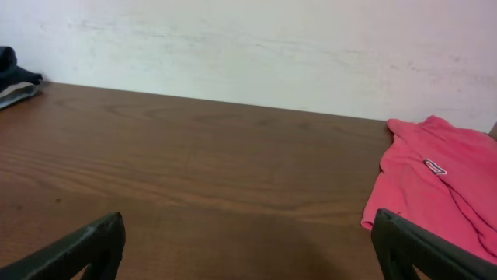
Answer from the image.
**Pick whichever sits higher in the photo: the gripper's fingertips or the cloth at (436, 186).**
The cloth at (436, 186)

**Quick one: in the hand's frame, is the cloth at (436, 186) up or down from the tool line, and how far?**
6.6 inches down

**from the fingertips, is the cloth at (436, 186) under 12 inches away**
No

